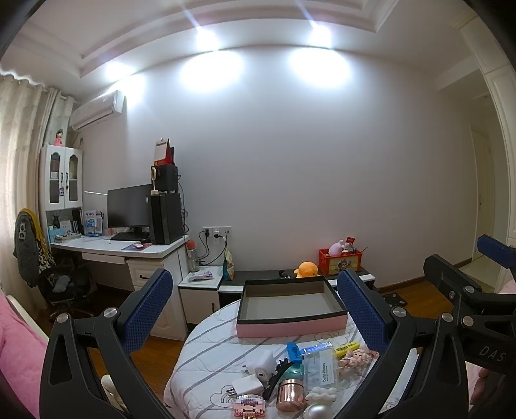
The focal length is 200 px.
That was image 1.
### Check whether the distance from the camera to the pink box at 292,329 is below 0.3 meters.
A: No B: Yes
A

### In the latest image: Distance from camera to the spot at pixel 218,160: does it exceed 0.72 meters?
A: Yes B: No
A

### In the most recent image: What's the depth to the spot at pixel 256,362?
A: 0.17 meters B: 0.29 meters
B

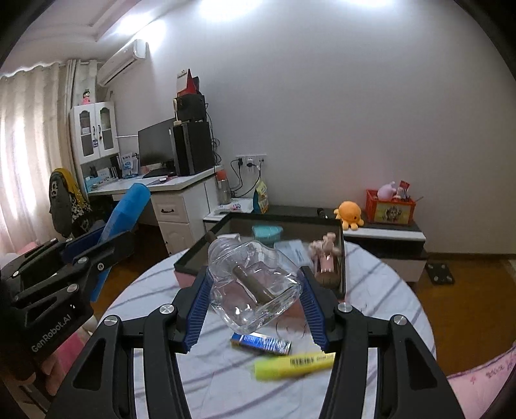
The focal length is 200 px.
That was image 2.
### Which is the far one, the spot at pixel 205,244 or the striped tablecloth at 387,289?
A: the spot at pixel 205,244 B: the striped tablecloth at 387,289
A

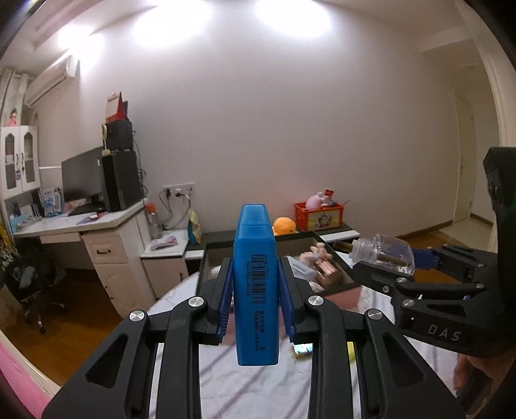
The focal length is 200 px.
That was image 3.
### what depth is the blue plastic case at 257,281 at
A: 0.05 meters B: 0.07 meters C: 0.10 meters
C

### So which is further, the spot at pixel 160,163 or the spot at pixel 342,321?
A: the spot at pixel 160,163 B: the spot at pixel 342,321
A

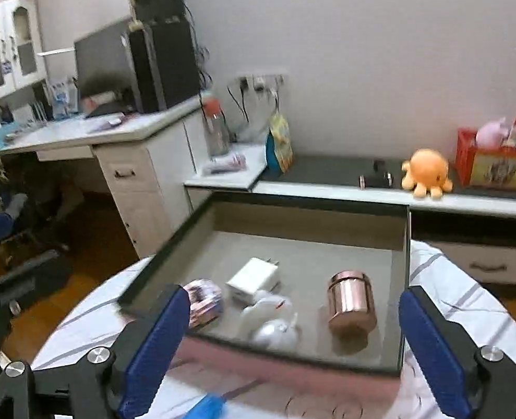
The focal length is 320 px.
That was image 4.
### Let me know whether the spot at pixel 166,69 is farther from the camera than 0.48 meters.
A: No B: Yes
B

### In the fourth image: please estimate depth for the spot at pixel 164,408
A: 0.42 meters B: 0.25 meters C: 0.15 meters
B

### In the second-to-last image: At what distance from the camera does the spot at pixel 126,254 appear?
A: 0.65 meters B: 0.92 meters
B

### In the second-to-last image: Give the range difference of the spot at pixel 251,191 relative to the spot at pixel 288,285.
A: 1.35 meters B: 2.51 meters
A

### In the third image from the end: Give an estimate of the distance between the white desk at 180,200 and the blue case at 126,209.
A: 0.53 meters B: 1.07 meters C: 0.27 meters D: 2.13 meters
B

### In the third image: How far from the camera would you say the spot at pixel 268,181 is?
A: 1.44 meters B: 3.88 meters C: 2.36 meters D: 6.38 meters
A

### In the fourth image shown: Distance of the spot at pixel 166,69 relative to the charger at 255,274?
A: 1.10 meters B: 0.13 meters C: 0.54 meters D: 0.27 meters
A

